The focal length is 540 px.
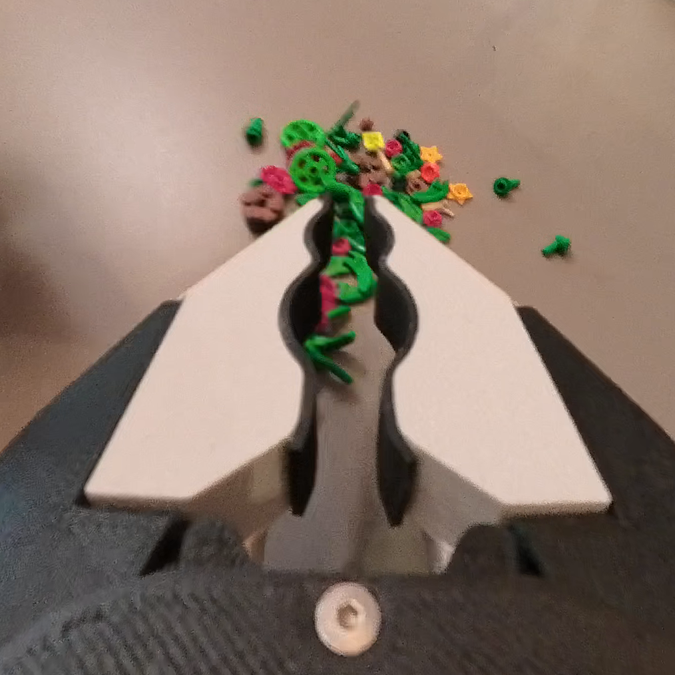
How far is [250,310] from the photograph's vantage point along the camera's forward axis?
0.094 m

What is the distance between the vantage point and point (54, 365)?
0.611 ft

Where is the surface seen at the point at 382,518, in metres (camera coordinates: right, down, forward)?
(0.014, 0.051, 0.173)

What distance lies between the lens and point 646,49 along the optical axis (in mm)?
243

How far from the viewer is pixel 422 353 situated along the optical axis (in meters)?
0.086

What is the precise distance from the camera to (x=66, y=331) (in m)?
0.190

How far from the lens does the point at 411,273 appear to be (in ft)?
0.332

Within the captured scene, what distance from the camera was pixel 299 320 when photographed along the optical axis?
0.101m

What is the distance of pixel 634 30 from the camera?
24.7 centimetres

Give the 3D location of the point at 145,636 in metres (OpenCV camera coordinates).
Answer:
(-0.017, 0.026, 0.055)

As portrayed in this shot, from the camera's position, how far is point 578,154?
22.0cm
